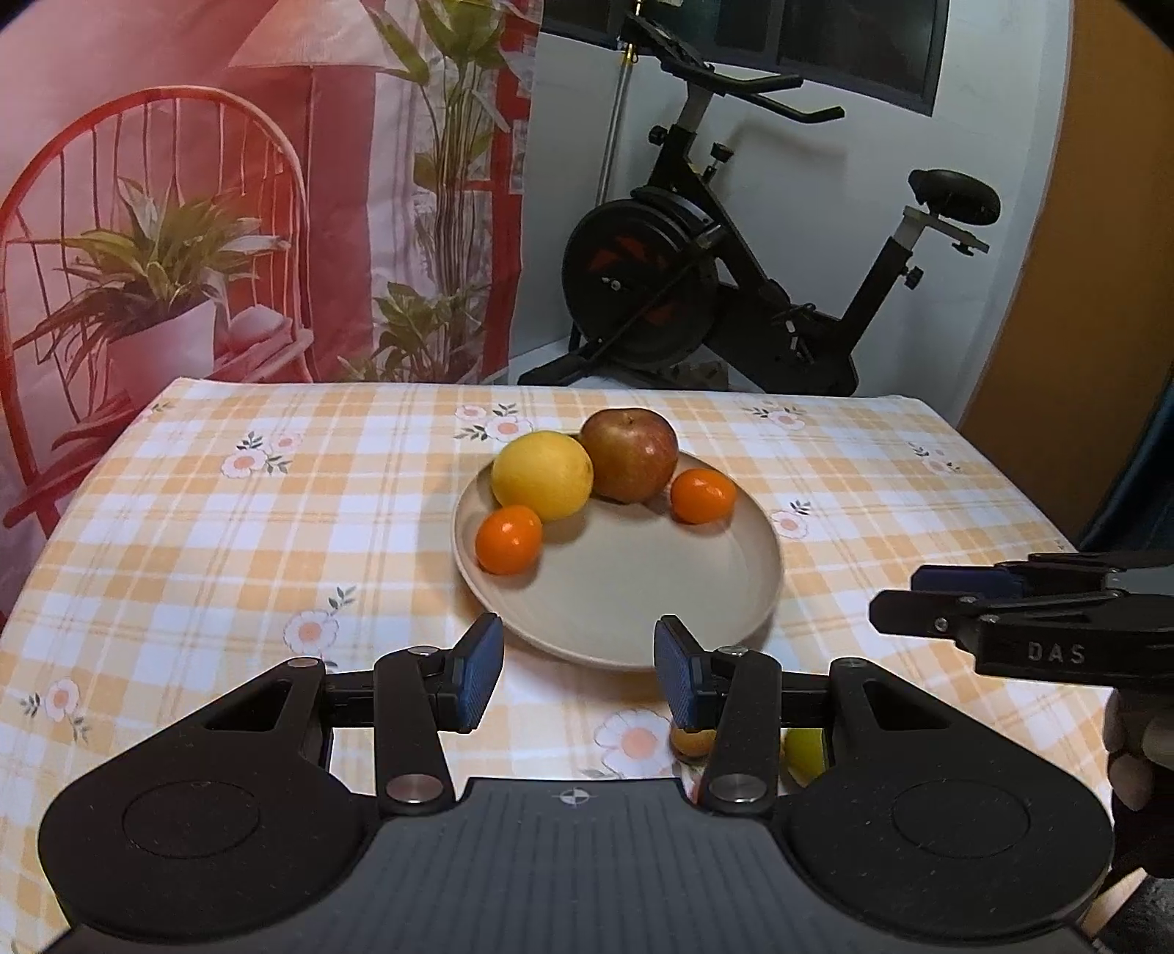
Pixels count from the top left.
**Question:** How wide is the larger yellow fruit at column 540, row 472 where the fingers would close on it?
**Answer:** 5.9cm

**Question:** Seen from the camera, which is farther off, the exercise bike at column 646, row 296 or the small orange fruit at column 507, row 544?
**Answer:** the exercise bike

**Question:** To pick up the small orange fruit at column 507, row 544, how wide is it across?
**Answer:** 3.7cm

